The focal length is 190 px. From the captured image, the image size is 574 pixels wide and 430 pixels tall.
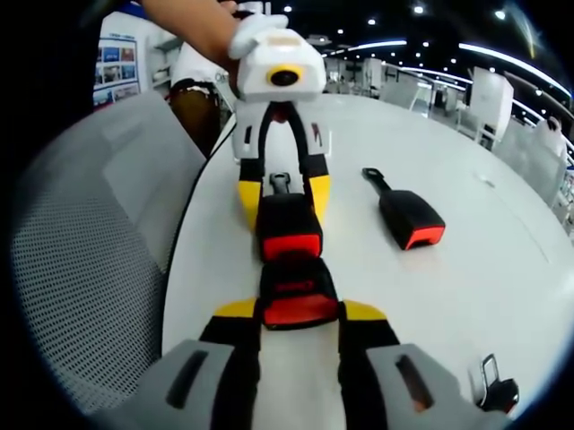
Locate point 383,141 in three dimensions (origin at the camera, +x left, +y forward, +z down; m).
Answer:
(-0.215, 0.391, -0.186)

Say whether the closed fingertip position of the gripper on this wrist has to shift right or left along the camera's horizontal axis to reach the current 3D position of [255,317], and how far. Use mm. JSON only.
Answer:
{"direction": "left", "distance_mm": 24}

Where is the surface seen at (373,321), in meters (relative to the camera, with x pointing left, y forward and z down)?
(-0.040, 0.079, 0.051)

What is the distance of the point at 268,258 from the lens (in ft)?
0.470

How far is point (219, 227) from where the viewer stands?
0.637ft

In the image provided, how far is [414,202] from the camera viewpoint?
0.556 feet

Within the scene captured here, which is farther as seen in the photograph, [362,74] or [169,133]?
[362,74]

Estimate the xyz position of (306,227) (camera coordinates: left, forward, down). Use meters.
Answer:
(-0.010, 0.147, 0.006)

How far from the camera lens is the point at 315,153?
175mm

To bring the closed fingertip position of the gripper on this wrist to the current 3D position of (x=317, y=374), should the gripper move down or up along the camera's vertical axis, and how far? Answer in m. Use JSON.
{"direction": "down", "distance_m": 0.038}

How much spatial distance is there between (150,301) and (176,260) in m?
0.052

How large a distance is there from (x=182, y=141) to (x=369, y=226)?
0.338 metres

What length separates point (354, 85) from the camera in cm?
443.8

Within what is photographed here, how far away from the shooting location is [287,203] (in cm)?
17.5

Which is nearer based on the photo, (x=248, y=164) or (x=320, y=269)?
(x=320, y=269)

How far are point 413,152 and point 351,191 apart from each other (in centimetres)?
26.3

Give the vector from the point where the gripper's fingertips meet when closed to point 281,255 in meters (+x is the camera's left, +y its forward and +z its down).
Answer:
(0.013, 0.017, -0.034)

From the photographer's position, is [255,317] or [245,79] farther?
[245,79]

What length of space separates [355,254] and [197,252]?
15.2cm

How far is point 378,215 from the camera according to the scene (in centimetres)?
20.0

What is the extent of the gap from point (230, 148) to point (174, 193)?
19.0 cm

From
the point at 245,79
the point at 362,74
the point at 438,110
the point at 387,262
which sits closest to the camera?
the point at 245,79

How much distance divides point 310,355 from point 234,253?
0.362ft

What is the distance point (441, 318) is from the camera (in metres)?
0.105

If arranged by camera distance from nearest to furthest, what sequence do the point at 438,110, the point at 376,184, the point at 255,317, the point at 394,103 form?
the point at 255,317 → the point at 376,184 → the point at 394,103 → the point at 438,110

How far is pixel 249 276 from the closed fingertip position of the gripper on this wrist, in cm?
5.0

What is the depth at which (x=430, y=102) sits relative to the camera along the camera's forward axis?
12.829ft
